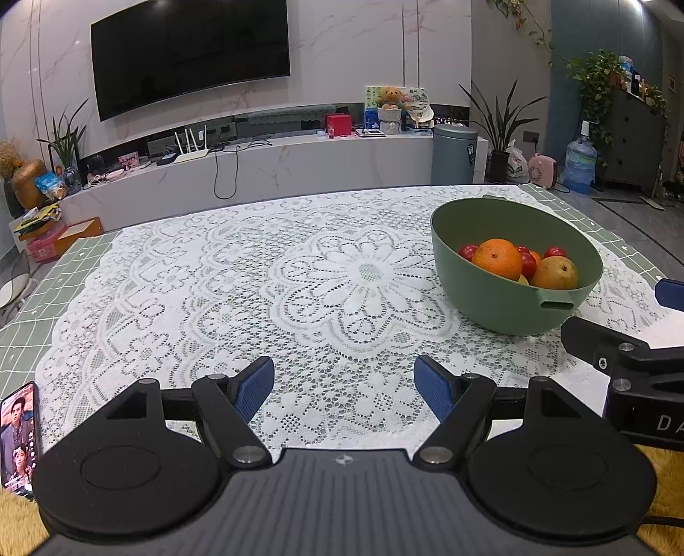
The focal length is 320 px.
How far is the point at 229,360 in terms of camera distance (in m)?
0.28

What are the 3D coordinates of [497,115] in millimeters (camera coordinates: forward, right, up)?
(1759, 1042, 1151)

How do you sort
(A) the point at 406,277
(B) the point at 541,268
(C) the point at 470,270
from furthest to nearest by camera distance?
(A) the point at 406,277 > (B) the point at 541,268 > (C) the point at 470,270

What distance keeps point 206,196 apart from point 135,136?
0.72 m

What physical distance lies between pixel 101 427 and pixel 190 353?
25.2 centimetres

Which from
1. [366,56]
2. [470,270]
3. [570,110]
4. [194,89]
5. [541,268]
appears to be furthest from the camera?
[570,110]

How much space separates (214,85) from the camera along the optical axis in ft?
4.76

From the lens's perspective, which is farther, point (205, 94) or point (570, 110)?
point (570, 110)

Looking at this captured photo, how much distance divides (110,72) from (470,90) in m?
2.33

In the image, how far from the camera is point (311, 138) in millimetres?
1680

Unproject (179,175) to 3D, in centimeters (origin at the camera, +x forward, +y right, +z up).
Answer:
(154.4, -91.4, 61.0)

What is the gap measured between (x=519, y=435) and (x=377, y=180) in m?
1.87

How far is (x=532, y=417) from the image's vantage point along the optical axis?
0.07m

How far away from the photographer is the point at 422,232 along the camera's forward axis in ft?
1.55

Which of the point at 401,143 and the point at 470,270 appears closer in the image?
the point at 470,270

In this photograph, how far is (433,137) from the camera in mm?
1630

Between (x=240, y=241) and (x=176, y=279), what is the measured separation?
0.396ft

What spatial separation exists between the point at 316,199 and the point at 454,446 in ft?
1.89

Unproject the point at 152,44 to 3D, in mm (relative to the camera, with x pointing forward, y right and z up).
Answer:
(1179, -1096, 1382)

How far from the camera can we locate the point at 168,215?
1.66 metres

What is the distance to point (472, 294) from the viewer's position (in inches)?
10.59

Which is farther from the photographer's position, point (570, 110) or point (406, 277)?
point (570, 110)

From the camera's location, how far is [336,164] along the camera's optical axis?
5.581 feet
